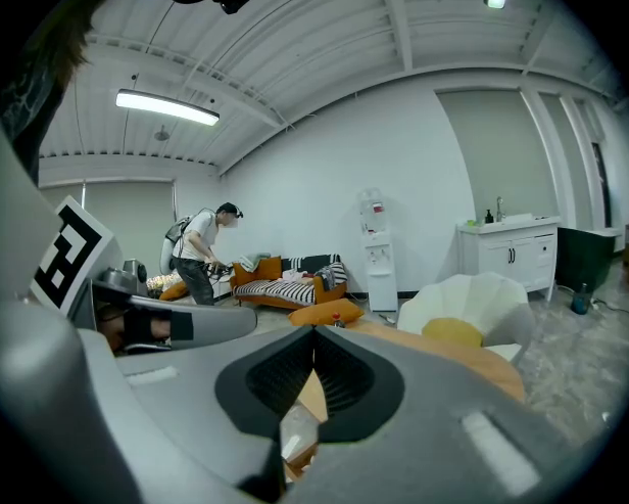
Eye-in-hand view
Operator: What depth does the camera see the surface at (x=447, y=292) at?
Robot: Approximately 0.92 metres.
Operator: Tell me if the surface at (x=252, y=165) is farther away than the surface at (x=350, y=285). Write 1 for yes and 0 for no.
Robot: 1
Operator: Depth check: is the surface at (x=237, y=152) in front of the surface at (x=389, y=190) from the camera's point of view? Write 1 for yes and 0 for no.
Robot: 0
